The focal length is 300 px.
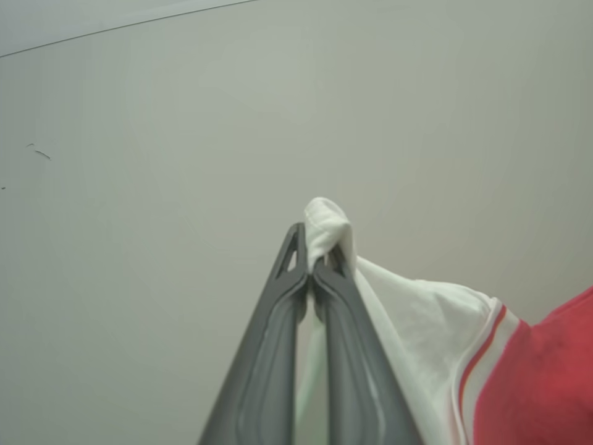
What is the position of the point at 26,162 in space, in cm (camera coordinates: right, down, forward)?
(-33.9, -7.5, 36.2)

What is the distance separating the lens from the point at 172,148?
0.362 m

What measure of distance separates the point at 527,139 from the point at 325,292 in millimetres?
402

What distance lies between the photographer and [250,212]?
35.5cm

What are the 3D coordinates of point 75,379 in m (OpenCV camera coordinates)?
(-0.254, 0.181, 0.341)

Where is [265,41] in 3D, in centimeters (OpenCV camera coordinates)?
(-3.8, -22.6, 36.4)

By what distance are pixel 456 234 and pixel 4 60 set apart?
24.15 inches

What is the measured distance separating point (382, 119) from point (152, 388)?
1.337 feet

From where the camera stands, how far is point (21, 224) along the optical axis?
1.168 ft

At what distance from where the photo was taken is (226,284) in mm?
350

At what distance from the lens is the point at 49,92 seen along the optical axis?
369 millimetres

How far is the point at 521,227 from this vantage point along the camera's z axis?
362mm

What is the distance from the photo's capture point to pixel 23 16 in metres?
0.375

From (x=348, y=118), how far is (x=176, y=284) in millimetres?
281

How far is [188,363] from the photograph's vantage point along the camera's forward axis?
1.128ft

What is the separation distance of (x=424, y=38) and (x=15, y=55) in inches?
20.78

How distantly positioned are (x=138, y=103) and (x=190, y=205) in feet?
0.483

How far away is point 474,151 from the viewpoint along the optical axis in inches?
13.19
